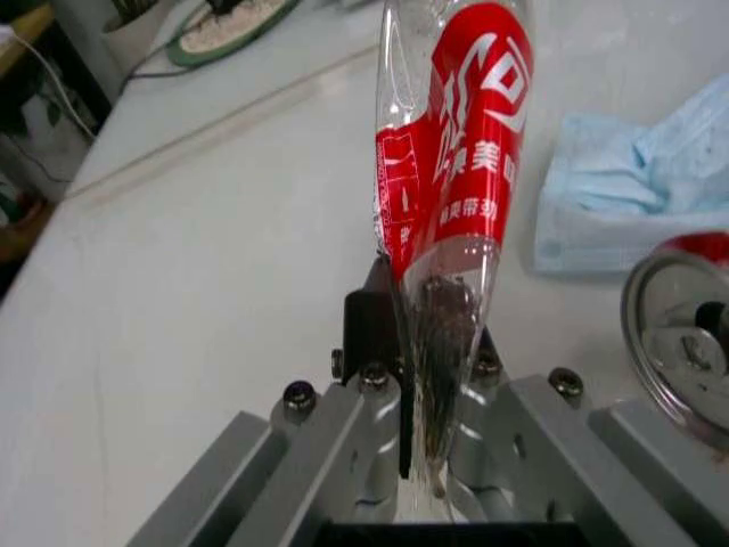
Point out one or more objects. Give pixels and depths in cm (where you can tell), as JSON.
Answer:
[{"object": "pale blue face mask", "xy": [637, 184], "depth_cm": 18.4}, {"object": "plastic bottle", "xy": [452, 217]}, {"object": "metal can", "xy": [684, 329]}]

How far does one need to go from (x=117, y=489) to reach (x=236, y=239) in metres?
0.13

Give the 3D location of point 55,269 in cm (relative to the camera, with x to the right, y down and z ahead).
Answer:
(-25.9, -0.4, 30.6)

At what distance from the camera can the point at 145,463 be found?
188mm

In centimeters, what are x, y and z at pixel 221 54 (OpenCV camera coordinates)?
(-16.8, -19.7, 43.5)

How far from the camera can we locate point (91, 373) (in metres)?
0.23

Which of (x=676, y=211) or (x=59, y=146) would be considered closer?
(x=676, y=211)

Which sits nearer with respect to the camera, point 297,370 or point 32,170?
point 297,370

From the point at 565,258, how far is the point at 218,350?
7.40 inches

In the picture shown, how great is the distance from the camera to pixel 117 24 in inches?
73.06

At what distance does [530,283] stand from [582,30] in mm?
178

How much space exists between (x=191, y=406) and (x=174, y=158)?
215 mm

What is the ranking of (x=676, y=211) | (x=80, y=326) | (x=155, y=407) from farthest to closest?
(x=80, y=326) > (x=155, y=407) > (x=676, y=211)

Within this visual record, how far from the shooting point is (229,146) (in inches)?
12.78

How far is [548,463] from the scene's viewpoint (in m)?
0.07

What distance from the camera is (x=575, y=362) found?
0.15 meters

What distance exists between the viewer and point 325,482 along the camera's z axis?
0.07 meters

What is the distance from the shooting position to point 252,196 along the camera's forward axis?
0.28m
